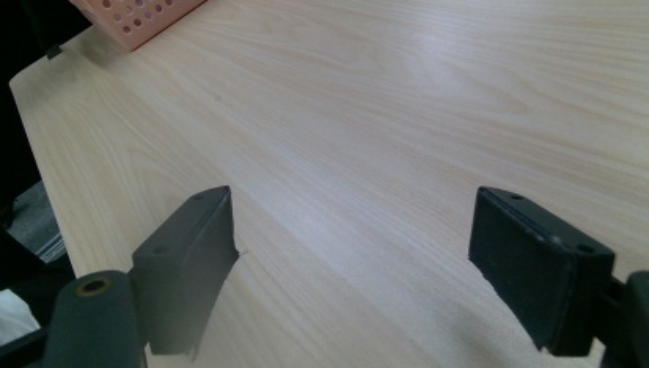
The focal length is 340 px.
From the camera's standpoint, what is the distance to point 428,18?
260 mm

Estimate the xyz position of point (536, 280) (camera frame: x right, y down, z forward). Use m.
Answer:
(0.046, 0.021, 0.073)

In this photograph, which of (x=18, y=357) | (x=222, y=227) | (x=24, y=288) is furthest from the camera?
(x=24, y=288)

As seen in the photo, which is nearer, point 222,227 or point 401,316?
point 222,227

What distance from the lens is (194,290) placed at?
0.07 m

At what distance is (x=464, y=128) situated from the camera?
0.615ft

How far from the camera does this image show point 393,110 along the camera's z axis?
0.21 meters

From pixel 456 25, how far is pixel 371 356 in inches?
8.83

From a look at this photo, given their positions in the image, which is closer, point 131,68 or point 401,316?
point 401,316

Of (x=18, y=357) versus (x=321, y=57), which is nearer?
(x=18, y=357)

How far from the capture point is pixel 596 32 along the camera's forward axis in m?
0.20

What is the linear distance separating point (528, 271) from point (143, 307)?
82 mm

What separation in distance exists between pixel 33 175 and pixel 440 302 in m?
1.68

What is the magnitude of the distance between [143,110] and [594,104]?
0.33 metres

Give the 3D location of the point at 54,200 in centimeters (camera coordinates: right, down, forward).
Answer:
(-21.4, 1.3, 26.6)

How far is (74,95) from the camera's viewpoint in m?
0.38

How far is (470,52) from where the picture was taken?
223 millimetres

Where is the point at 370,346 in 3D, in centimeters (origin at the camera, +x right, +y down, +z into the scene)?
(1.8, 6.5, 13.6)

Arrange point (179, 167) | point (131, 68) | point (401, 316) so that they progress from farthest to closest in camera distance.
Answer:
point (131, 68) > point (179, 167) > point (401, 316)

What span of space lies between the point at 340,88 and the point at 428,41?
0.234 ft

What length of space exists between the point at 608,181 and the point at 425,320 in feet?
0.33

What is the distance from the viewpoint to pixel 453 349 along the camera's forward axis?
0.418 ft

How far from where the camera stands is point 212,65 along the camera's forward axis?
320mm
